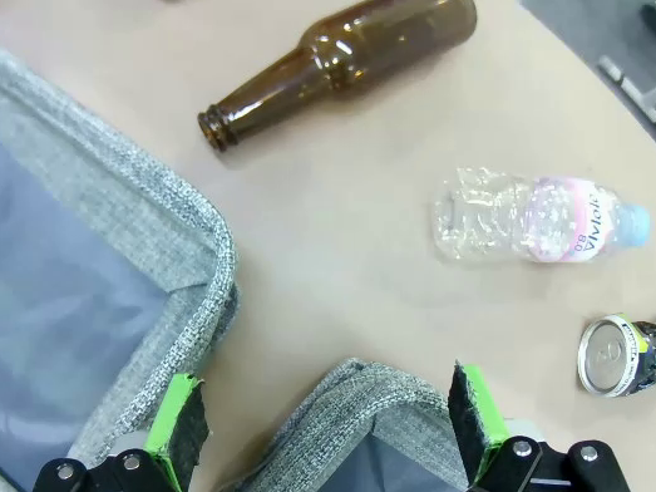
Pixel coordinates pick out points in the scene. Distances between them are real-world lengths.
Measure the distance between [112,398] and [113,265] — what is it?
76mm

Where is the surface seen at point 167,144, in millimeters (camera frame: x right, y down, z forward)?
(-99, -63, 265)

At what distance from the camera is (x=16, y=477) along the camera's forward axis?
206mm

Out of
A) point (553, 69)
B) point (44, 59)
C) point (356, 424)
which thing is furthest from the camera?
point (553, 69)

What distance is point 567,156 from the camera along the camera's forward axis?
0.32 m

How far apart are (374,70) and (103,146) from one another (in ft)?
0.53

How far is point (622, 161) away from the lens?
1.075 ft

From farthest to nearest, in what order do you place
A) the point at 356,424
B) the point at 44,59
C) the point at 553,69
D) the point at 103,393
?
1. the point at 553,69
2. the point at 44,59
3. the point at 103,393
4. the point at 356,424

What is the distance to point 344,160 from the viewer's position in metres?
0.28

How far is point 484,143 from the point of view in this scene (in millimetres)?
303

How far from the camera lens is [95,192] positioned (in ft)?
0.78

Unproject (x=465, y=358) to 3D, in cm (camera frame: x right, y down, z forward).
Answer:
(8.9, 7.1, 27.7)

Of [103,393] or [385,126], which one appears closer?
[103,393]

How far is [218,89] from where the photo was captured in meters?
0.28

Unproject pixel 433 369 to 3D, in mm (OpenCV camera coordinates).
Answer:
(66, 77, 272)

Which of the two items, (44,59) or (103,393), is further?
(44,59)

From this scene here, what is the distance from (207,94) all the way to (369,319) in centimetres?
17.4

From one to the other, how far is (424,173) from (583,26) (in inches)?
76.00

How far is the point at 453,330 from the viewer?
278mm

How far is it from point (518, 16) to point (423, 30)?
0.14m

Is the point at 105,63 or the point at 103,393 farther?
the point at 105,63

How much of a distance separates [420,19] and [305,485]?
0.860ft

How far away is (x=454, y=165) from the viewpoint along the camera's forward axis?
0.970ft
